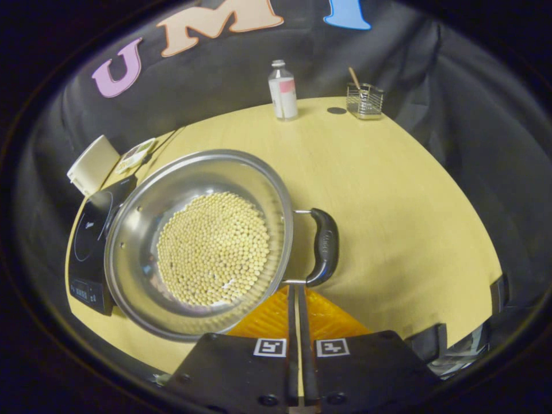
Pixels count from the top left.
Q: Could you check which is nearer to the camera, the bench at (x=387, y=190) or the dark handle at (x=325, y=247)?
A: The dark handle
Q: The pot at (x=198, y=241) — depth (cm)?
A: 24.8 cm
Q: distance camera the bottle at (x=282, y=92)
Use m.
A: 0.356 m
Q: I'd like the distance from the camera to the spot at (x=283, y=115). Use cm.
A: 41.6 cm
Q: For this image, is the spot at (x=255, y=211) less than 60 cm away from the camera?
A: Yes
